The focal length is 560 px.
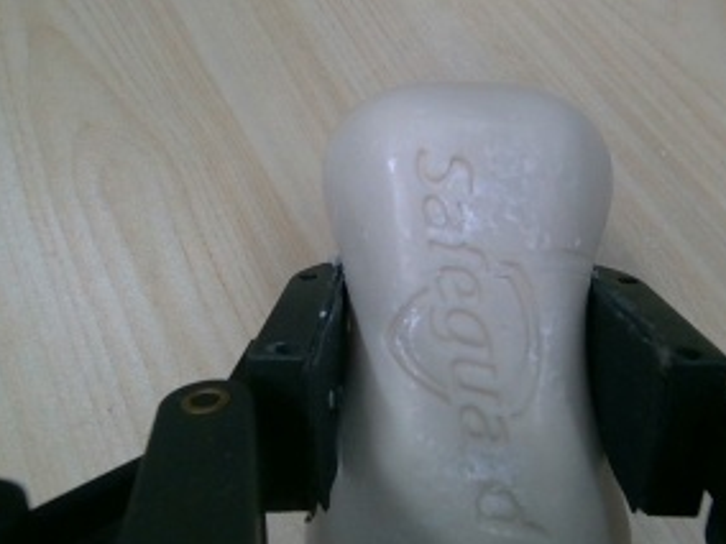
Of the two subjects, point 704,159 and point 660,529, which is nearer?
point 660,529

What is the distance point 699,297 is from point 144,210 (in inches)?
5.67

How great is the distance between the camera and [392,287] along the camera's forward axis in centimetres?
7.7

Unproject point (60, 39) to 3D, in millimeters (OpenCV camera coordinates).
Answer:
(-86, -66, 164)

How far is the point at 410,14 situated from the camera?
163 mm

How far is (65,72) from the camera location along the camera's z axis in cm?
16.0

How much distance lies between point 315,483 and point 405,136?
0.049 metres

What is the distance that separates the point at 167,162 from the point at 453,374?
110 millimetres

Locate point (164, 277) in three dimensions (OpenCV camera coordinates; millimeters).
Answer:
(-49, 1, 142)

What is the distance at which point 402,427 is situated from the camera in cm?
7.1

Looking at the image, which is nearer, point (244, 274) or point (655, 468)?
point (655, 468)

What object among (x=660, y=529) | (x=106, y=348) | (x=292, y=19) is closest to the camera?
(x=660, y=529)

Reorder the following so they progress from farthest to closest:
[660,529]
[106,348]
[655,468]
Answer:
[106,348], [660,529], [655,468]

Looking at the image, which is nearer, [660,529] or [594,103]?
[660,529]

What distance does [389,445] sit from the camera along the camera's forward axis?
0.233ft

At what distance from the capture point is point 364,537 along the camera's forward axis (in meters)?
0.071

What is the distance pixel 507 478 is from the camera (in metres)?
0.067

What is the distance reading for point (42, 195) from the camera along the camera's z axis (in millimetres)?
150

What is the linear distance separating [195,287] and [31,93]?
75mm

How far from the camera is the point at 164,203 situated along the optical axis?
0.485 ft

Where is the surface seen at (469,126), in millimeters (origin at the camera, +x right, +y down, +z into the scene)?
(16, -21, 80)

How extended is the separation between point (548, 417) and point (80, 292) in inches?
4.65
